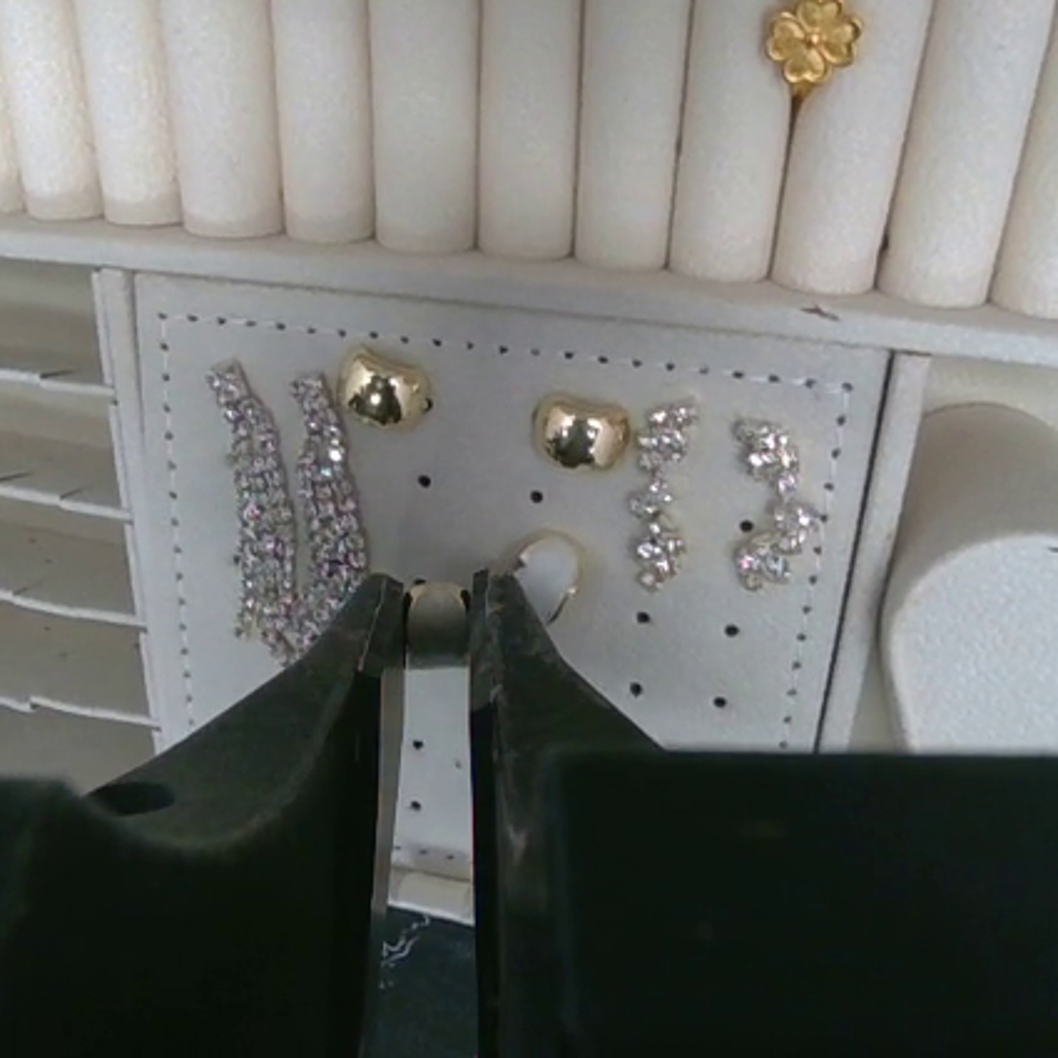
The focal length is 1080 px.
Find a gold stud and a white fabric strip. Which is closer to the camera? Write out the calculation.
Gold stud: pixel (384, 387), depth: about 14.6 cm
White fabric strip: pixel (992, 43), depth: about 11.9 cm
Comparison: 11.9 < 14.6
Closer to the camera: white fabric strip
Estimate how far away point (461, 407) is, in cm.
14.6
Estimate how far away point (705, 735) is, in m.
0.157
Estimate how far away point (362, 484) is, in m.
0.154
